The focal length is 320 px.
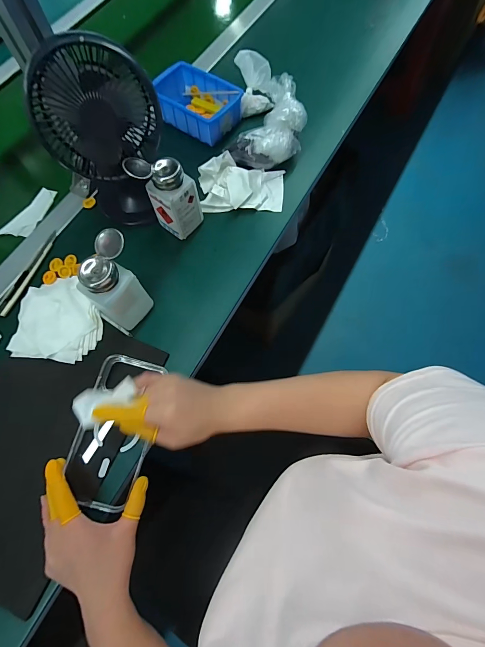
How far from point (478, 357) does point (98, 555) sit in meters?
1.578

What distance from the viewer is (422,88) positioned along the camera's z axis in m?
1.502

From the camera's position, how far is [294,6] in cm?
75.3

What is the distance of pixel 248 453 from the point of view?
548mm

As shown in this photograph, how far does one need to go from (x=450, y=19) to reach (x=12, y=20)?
179.1 centimetres

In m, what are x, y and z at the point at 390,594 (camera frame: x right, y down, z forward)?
(0.079, 0.145, 0.167)

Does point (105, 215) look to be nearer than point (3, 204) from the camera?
Yes

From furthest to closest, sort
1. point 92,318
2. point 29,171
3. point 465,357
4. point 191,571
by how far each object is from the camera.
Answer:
point 465,357 → point 29,171 → point 191,571 → point 92,318

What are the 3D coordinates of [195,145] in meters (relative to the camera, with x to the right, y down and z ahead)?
(-0.088, -0.329, 0.595)

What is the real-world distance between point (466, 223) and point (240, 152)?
1.408 metres

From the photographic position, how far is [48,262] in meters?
0.476

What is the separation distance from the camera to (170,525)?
1.574ft

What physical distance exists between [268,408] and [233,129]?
0.486m

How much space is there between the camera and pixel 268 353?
3.778 feet

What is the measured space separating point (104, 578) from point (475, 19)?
7.636 feet

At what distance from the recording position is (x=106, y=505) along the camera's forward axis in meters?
0.358

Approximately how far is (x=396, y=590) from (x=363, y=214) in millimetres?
1356

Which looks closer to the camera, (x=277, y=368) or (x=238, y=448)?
(x=238, y=448)

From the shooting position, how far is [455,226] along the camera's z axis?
1473 mm

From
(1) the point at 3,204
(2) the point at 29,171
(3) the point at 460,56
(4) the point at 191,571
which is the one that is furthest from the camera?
(3) the point at 460,56

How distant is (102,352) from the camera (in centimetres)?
41.6

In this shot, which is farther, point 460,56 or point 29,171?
point 460,56

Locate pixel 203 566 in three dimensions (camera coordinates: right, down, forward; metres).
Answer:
(-0.058, 0.368, 0.474)
